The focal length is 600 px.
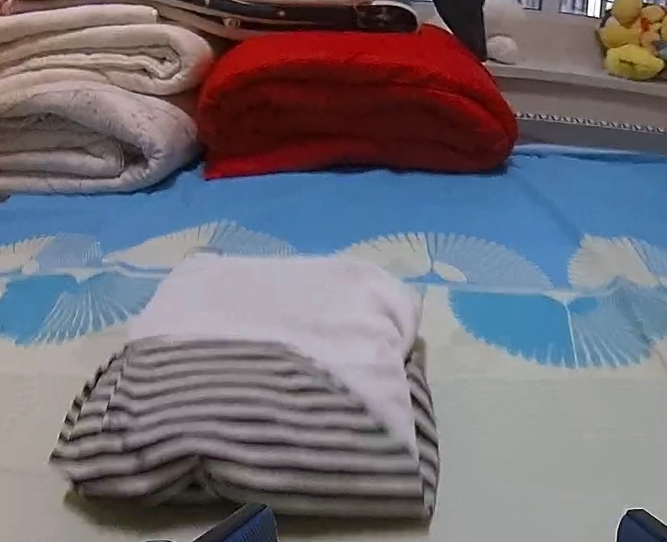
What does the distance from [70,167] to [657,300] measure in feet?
3.46

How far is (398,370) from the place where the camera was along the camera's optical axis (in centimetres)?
43.1

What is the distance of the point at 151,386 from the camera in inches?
16.41

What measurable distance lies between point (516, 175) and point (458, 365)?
0.63 meters

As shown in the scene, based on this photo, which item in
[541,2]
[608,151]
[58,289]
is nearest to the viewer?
[58,289]

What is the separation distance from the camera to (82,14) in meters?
1.05

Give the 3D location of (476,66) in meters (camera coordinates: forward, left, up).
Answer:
(1.101, -0.260, 0.406)

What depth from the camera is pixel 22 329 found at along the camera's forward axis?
25.95 inches

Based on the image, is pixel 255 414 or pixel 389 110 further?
pixel 389 110

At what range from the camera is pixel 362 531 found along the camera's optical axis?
0.38m

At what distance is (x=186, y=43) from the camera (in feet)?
3.54

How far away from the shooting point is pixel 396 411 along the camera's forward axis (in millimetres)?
399

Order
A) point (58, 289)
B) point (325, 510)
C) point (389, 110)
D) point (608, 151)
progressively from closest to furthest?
point (325, 510) < point (58, 289) < point (389, 110) < point (608, 151)

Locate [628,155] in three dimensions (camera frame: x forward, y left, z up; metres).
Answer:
(1.183, -0.627, 0.272)

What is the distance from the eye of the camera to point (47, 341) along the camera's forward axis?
631 mm

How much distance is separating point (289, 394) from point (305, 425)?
0.092 feet

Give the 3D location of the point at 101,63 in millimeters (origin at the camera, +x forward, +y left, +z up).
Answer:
(1076, 466, 416)

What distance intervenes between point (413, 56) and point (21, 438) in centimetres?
85.9

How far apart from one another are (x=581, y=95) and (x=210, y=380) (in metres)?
1.41

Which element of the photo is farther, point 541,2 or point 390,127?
point 541,2

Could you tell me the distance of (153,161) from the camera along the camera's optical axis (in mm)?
1066

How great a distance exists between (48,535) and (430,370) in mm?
366
